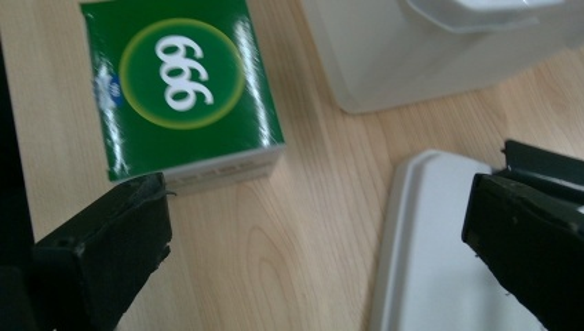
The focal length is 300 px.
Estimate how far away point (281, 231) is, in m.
0.200
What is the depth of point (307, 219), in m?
0.204
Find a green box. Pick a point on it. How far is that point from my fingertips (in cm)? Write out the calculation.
Where the fingertips would meet: pixel (315, 182), depth ≈ 11.2 cm
Green box: pixel (192, 127), depth ≈ 13.0 cm
Forward = object depth - fingertip depth = 13.0 - 11.2 = 1.8 cm
Right of the fingertips ≈ -5.2 cm
Down from the fingertips ≈ -2.3 cm
Distance = √(forward² + right² + down²) = √(1.8² + (-5.2)² + (-2.3)²) = 6.0 cm
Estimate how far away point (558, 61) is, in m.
0.272
